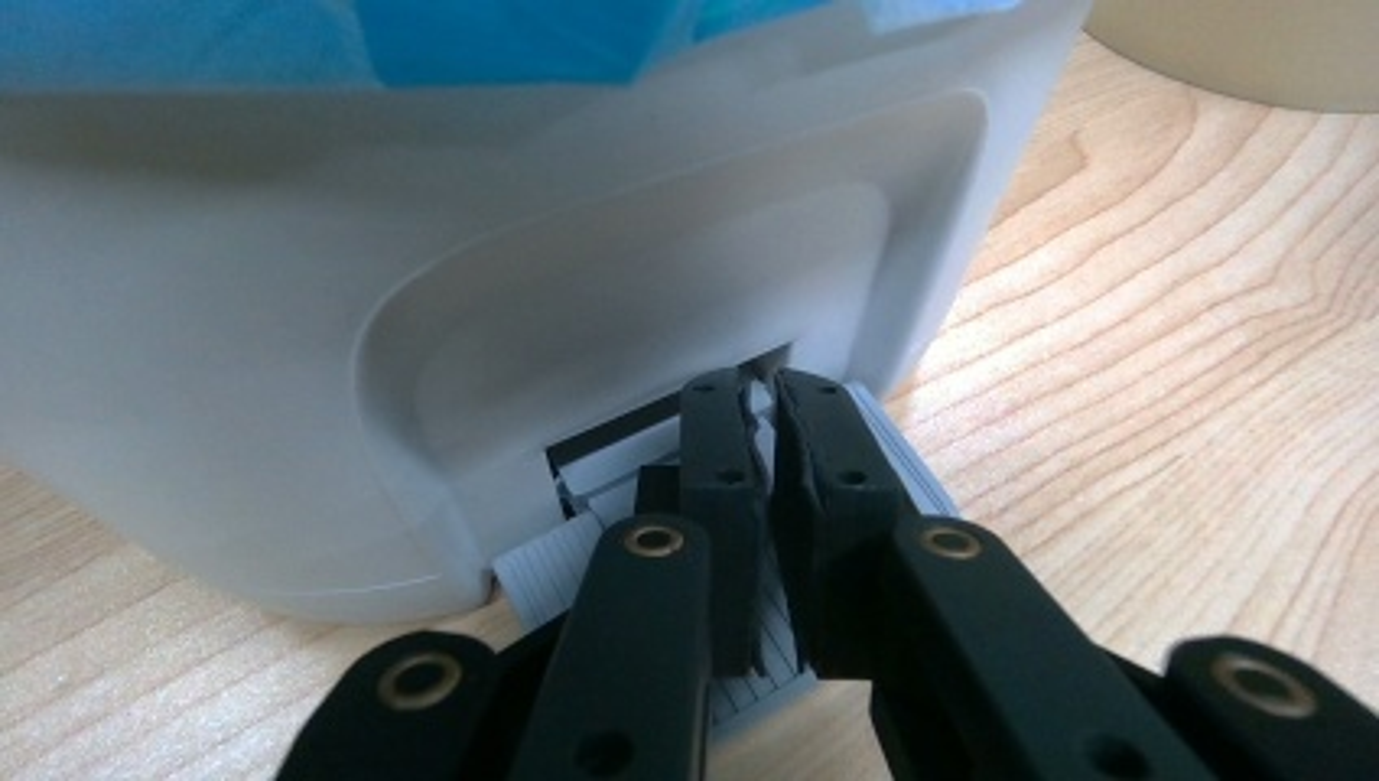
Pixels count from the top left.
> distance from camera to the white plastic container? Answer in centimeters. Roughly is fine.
6 centimeters
